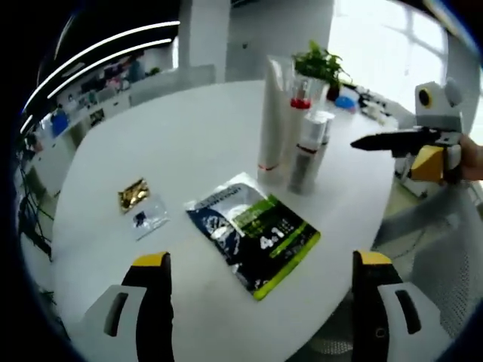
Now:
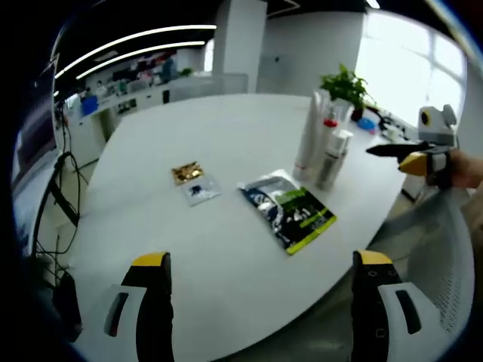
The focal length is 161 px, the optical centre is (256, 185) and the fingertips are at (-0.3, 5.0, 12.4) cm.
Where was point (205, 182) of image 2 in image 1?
[150, 207]
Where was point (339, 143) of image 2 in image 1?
[316, 130]
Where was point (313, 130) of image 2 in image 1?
[277, 115]
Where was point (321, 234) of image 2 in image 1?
[300, 263]
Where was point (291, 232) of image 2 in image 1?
[257, 268]
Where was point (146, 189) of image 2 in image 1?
[96, 222]
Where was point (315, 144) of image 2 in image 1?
[281, 134]
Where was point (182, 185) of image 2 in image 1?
[127, 213]
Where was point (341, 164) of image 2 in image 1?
[322, 156]
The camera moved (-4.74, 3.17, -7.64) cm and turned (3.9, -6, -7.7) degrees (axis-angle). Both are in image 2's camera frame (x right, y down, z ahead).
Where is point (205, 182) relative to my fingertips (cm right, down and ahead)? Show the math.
In image 1: (150, 207)
Lens distortion: too large to triangulate
Depth by eye: about 29.9 cm
Right of the camera: about -9.9 cm
Down from the camera: about -0.5 cm
Offset = (right, down, depth) - fingertips = (-9.9, -0.5, 29.9) - (-0.3, 5.0, 12.4) = (-9.6, -5.5, 17.5) cm
Between the fingers? no
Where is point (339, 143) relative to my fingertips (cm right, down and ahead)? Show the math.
In image 1: (316, 130)
Lens distortion: too large to triangulate
Depth by eye: about 24.6 cm
Right of the camera: about 14.3 cm
Down from the camera: about -7.3 cm
Offset = (right, down, depth) - fingertips = (14.3, -7.3, 24.6) - (-0.3, 5.0, 12.4) = (14.6, -12.3, 12.2) cm
Between the fingers? no
